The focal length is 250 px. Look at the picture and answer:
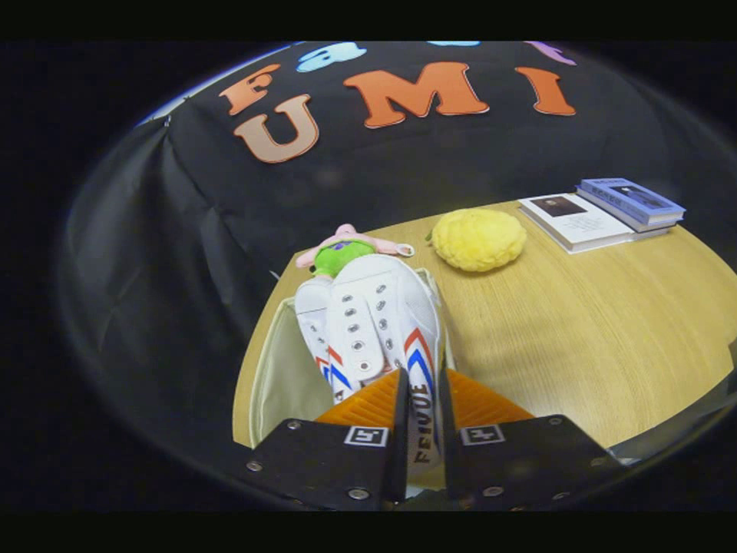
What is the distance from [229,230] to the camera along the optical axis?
90.2cm

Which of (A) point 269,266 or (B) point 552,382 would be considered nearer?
(B) point 552,382

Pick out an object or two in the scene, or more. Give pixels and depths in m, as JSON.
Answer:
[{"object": "yellow round plush", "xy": [480, 240], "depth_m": 0.370}, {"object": "wooden table", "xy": [600, 337], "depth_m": 0.222}, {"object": "open storage box", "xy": [279, 376], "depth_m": 0.250}]

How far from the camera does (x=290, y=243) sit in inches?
37.40

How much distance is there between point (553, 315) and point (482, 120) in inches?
25.66

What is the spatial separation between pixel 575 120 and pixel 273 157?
1.000 metres

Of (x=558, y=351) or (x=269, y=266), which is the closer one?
(x=558, y=351)

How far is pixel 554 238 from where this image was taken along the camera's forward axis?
1.363ft

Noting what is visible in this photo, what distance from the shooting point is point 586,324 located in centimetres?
24.9

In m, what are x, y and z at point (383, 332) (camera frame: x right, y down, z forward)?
(0.009, 0.041, 0.159)

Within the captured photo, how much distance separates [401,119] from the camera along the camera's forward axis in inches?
23.24

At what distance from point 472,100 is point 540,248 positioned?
1.760ft

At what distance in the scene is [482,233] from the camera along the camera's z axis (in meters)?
0.371

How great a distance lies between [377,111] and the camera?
0.581m

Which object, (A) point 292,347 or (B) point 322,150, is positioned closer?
(A) point 292,347

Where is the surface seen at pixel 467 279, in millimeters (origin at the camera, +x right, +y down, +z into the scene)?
(176, 6, 422)

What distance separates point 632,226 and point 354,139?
0.774 m

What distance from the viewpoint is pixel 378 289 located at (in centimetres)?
17.5
